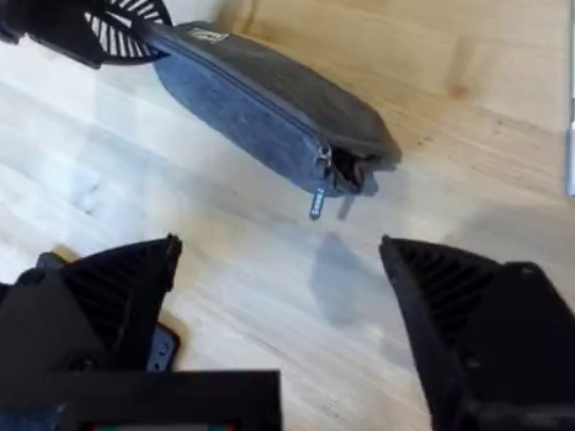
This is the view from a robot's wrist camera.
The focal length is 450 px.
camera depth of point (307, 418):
0.392 m.
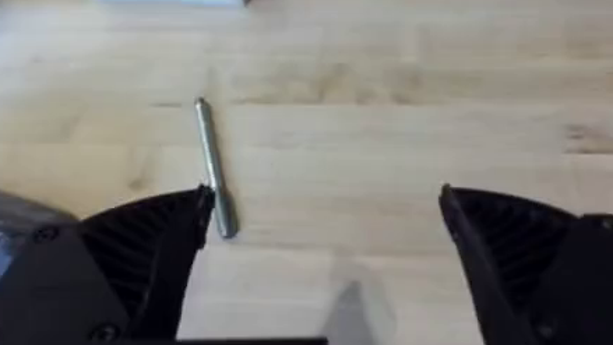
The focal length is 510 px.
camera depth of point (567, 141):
0.403 m.
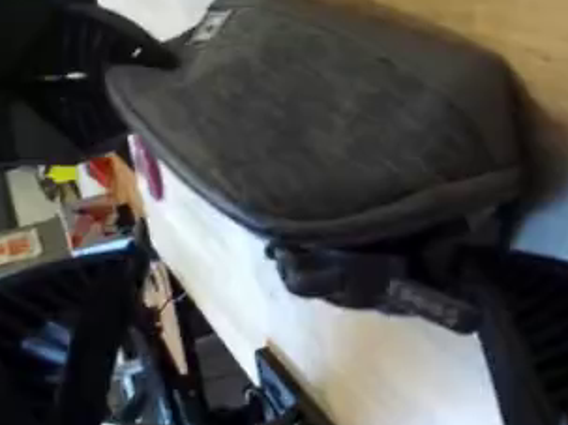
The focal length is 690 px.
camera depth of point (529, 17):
0.203 m.
